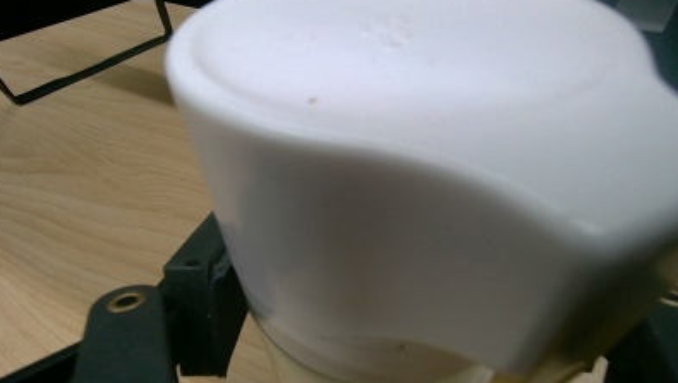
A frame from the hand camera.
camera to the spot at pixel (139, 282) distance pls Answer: 193 mm
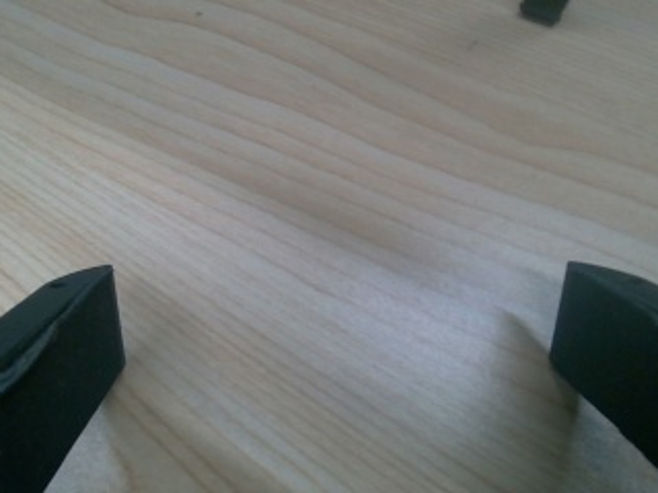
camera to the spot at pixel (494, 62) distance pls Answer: 126 mm
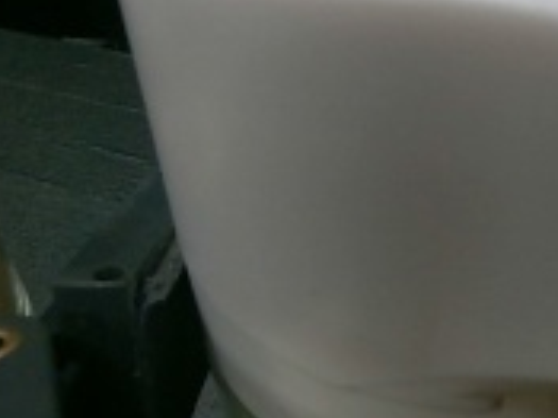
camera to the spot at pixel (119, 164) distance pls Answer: 383 mm
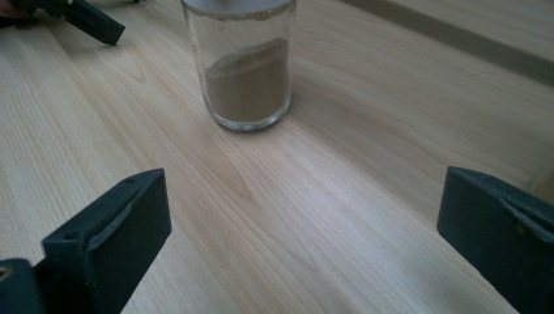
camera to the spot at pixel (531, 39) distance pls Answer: 260 mm
